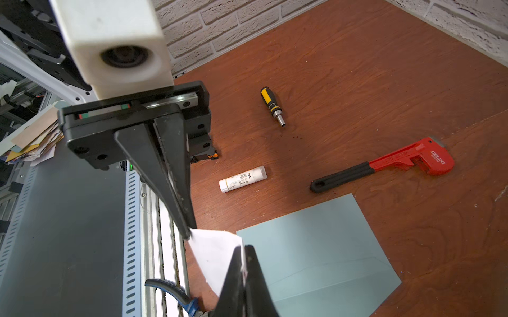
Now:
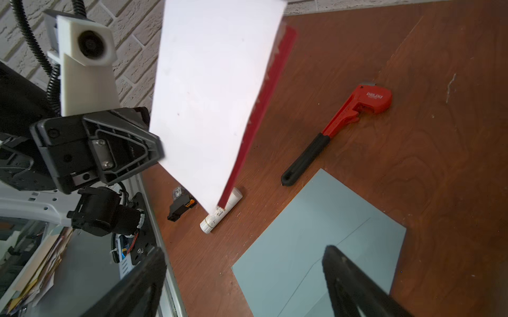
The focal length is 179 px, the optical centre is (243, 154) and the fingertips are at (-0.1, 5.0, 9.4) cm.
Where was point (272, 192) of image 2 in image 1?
[296, 189]
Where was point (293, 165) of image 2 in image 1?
[327, 178]
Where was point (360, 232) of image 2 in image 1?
[360, 263]
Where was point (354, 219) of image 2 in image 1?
[359, 251]
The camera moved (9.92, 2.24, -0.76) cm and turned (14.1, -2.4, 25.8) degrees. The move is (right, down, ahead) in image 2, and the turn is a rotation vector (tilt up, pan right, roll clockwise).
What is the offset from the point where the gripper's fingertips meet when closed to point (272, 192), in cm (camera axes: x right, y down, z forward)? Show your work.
In image 1: (296, 189)
Lens distortion: small
With the camera's turn undone = (296, 189) rotated by (-14.1, 2.4, -25.8) degrees = (329, 206)
Shift in x = 329 - 272 = 57 px
Pixels from centre = 329 - 243 = 86 px
Depth = (focal length * move right - pixels from centre * move ahead) / shift = (179 * 9.92 - 86 * (-0.76)) / 57 = (1775.68 - (-65.36)) / 57 = 1841.04 / 57 = 32.3 cm
Right of the camera: about 5.3 cm
Down from the camera: about 6.5 cm
Offset = (right, down, depth) - fingertips = (5.3, 6.5, 32.3) - (-0.1, 5.0, 9.4) = (5.4, 1.5, 22.9) cm
If I closed now, would that point be between the fingertips? no
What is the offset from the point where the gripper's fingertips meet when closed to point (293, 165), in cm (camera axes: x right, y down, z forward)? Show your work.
In image 1: (327, 178)
Lens distortion: small
With the camera's turn undone = (327, 178) rotated by (-14.1, 2.4, -25.8) degrees = (352, 180)
Shift in x = 352 - 293 = 59 px
Pixels from centre = 352 - 243 = 109 px
Depth = (focal length * move right - pixels from centre * move ahead) / shift = (179 * 9.92 - 109 * (-0.76)) / 59 = (1775.68 - (-82.84)) / 59 = 1858.52 / 59 = 31.5 cm
Right of the camera = (x - centre x) * depth / focal length = (293 - 243) * 31.5 / 179 = 8.8 cm
Down from the camera = (y - centre y) * depth / focal length = (165 - 154) * 31.5 / 179 = 1.9 cm
Offset = (right, down, depth) - fingertips = (8.8, 1.9, 31.5) - (-0.1, 5.0, 9.4) = (8.9, -3.1, 22.1) cm
If I closed now, would that point be between the fingertips? no
